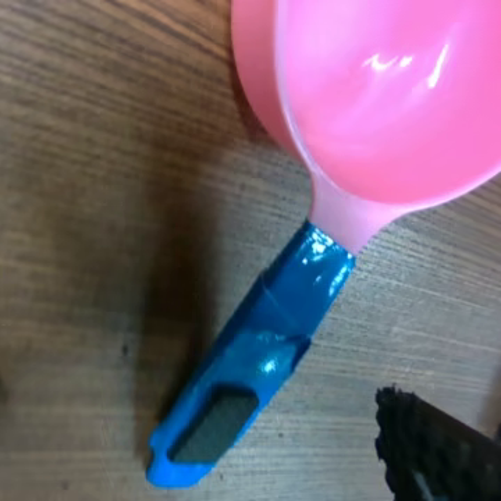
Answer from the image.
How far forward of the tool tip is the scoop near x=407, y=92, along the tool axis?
roughly 4.4 centimetres
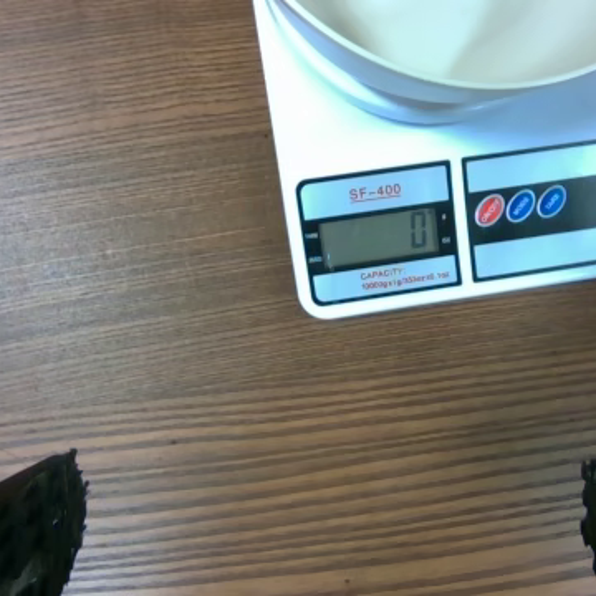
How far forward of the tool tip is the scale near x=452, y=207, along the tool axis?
roughly 16.0 centimetres
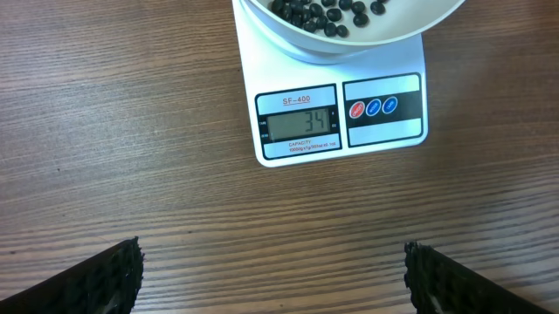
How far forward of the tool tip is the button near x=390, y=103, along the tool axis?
roughly 16.5 centimetres
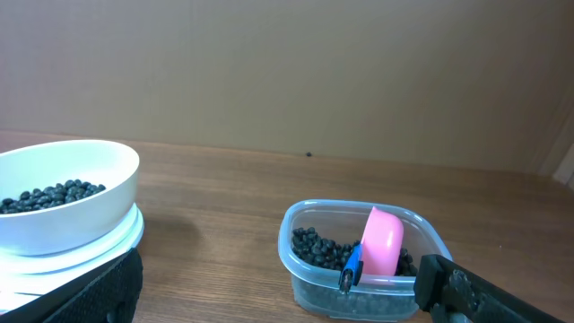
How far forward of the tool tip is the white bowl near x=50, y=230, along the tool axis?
roughly 13.3 centimetres
